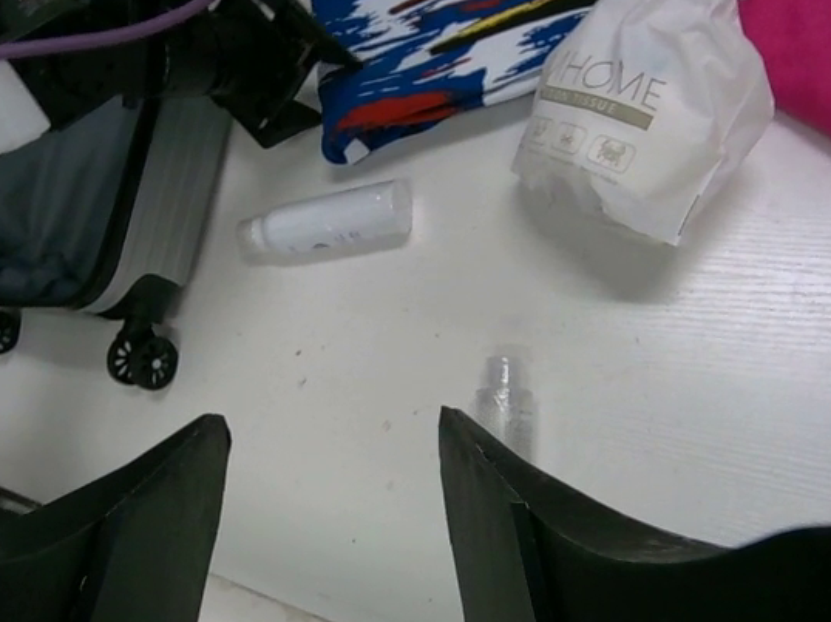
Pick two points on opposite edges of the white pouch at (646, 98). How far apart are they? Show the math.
Physical size ≈ 12.3 cm
Edge pixels: (568, 37), (735, 167)
Size in the image = √((735 − 568)² + (167 − 37)²) = 212 px
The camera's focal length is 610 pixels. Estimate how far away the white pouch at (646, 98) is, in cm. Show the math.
Depth = focal length × physical size ÷ size in the image = 610 × 12.3 ÷ 212 = 35.4 cm
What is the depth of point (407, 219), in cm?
49.9
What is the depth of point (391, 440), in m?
0.483
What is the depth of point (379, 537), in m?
0.472
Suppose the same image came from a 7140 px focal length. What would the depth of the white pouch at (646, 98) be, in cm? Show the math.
Depth = focal length × physical size ÷ size in the image = 7140 × 12.3 ÷ 212 = 414.3 cm
